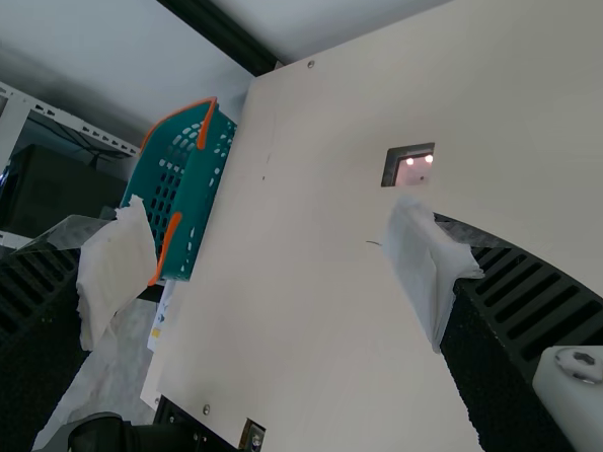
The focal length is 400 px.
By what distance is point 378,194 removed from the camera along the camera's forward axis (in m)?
0.477

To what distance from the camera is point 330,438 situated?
41.8cm

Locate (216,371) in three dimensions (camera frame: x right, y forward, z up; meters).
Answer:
(-0.124, 0.576, -0.212)

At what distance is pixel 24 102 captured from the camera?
104.3 centimetres

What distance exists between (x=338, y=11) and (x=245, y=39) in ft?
0.599

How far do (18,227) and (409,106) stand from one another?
3.469 feet

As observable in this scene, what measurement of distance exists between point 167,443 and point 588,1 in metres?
0.690

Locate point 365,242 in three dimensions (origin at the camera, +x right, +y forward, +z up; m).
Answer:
(0.075, 0.468, -0.019)

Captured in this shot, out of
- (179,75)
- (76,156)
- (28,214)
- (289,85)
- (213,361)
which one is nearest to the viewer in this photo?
(213,361)

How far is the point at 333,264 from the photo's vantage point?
1.608 ft

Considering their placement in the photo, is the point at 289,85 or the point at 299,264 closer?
the point at 299,264

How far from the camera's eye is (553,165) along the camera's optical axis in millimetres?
354

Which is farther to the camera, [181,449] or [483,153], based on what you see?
[181,449]

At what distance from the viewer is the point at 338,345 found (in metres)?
0.449

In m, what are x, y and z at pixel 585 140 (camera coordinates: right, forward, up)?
(0.245, 0.343, 0.074)

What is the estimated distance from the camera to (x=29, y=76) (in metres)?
1.058

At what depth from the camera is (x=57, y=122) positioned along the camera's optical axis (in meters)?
1.084

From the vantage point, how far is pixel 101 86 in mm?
1023

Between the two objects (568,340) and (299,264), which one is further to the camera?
(299,264)

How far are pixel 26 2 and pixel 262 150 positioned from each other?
576 millimetres

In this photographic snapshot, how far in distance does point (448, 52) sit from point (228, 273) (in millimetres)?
435

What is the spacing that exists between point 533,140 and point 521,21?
0.473 feet

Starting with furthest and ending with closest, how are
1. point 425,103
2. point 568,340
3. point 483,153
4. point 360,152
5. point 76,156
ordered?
point 76,156
point 360,152
point 425,103
point 483,153
point 568,340
